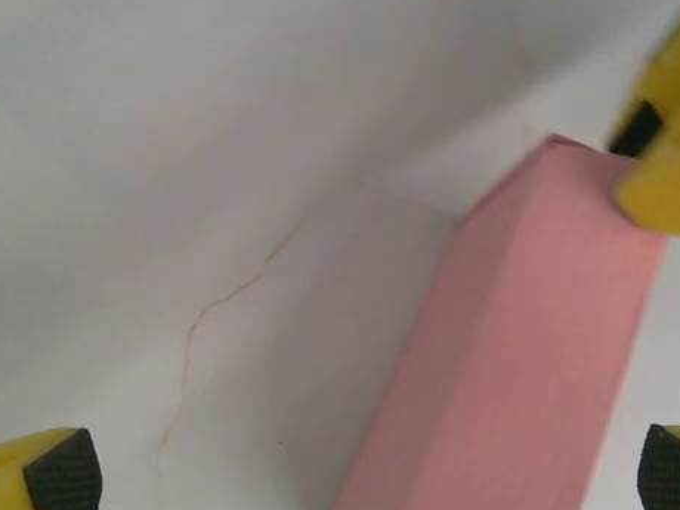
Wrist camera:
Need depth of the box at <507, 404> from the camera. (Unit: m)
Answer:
~0.152m
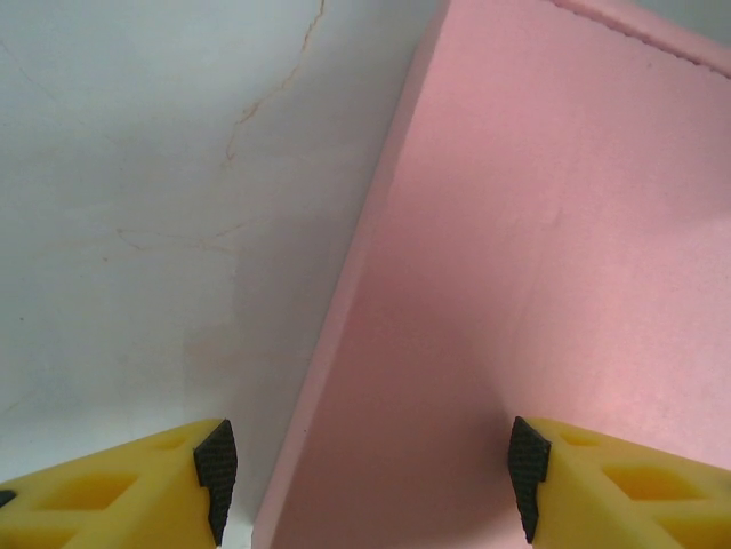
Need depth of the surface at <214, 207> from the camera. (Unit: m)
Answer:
~0.124m
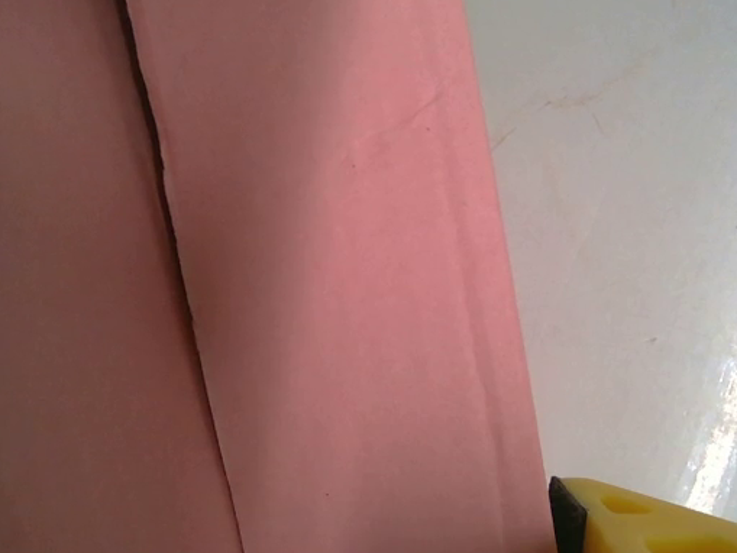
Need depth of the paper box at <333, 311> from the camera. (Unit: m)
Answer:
~0.065m
